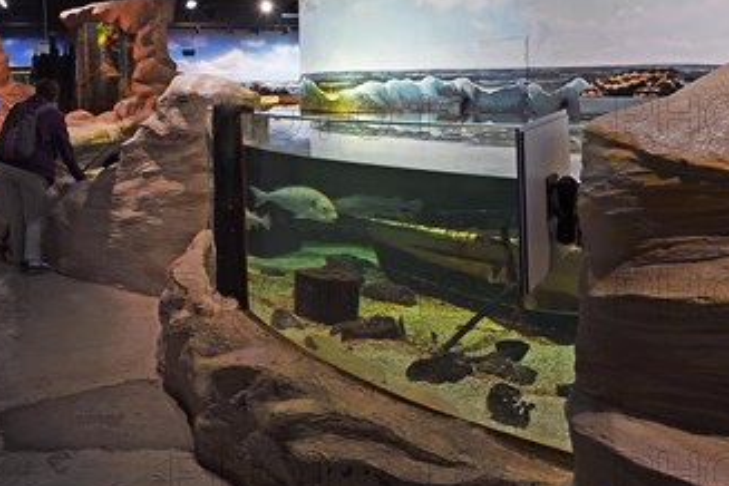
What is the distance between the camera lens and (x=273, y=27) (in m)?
23.2

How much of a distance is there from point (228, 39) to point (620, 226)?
22.5m

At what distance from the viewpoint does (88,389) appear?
4.47 m

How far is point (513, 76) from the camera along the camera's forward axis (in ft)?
22.3

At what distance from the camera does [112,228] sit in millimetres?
6560

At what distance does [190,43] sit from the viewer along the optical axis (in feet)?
74.8

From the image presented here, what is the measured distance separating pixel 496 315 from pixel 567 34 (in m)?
3.76

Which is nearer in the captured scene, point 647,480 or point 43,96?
point 647,480

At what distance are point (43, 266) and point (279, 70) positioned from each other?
1759cm

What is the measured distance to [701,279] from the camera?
1.60 m

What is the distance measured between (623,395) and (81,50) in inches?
752

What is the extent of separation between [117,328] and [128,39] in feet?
46.2

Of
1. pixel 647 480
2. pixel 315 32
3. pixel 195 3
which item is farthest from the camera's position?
pixel 195 3

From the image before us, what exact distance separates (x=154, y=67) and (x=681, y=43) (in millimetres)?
14396

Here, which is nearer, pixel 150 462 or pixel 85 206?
pixel 150 462

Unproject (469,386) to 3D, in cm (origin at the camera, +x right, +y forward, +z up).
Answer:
(34, 298, -46)

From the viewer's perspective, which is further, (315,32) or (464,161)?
(315,32)

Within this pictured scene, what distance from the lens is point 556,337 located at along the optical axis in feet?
9.14

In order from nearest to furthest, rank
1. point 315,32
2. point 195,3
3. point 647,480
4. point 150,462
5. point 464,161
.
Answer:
point 647,480 < point 464,161 < point 150,462 < point 315,32 < point 195,3

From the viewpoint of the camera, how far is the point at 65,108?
20.8 m

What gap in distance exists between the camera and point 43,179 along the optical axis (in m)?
7.08

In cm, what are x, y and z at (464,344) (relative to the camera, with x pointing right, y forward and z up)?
(33, 308, -33)

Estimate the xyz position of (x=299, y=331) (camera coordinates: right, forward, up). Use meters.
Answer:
(-0.26, 3.79, -0.35)
